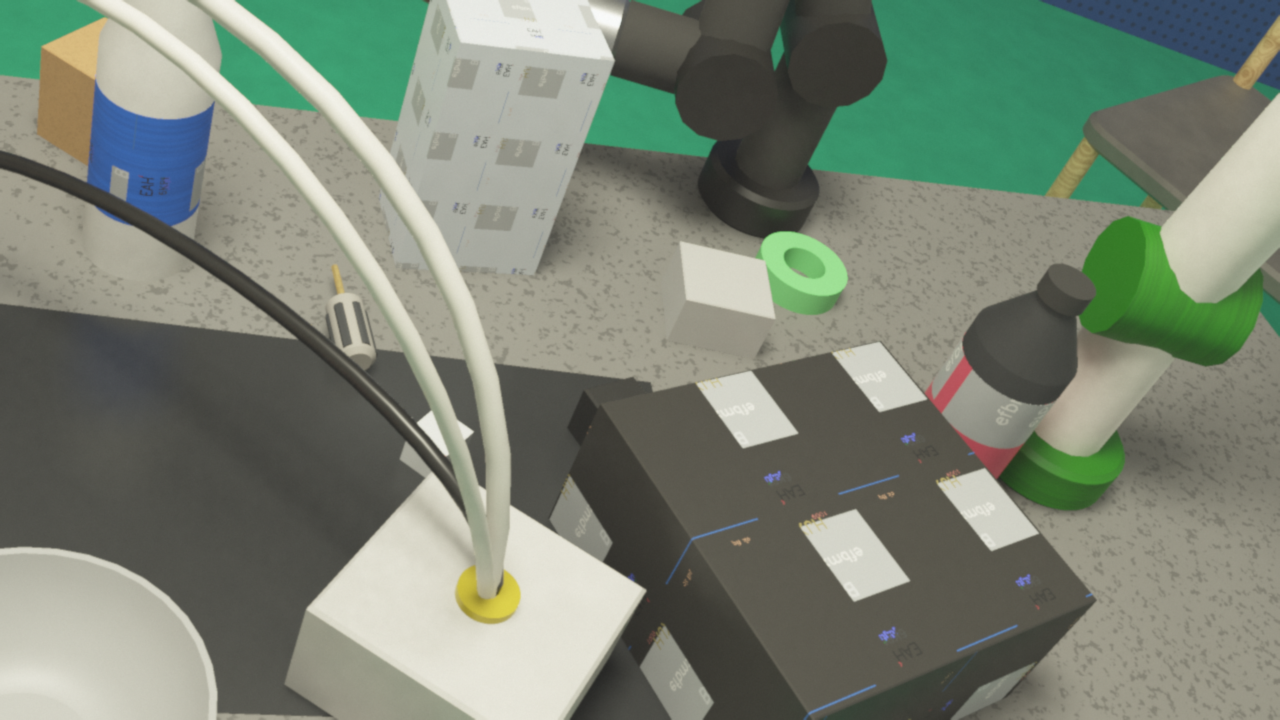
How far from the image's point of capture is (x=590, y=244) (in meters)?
0.95

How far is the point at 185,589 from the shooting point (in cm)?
66.5

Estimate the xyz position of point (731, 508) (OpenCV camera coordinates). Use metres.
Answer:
(0.045, 0.072, 0.684)

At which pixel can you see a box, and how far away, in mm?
[496, 126], 810 mm

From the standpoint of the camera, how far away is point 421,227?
21.08 inches

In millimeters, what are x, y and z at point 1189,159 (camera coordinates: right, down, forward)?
(704, -257, 1798)

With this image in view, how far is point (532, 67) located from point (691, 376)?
223 mm

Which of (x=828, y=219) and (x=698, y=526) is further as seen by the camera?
(x=828, y=219)

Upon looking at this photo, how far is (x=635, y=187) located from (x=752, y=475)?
0.36 m

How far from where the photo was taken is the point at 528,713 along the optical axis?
1.980 ft

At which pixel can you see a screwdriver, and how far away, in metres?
(350, 325), 0.792 metres

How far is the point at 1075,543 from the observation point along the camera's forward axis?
2.951 ft

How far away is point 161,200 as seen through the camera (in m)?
0.76

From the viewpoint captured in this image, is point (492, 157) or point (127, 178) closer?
point (127, 178)

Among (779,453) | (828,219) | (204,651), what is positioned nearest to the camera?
(204,651)

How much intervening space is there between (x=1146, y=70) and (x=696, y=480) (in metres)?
2.75

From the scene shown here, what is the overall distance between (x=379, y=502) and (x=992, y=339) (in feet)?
1.18

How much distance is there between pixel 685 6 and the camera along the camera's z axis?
262.1cm

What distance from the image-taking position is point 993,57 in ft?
9.52
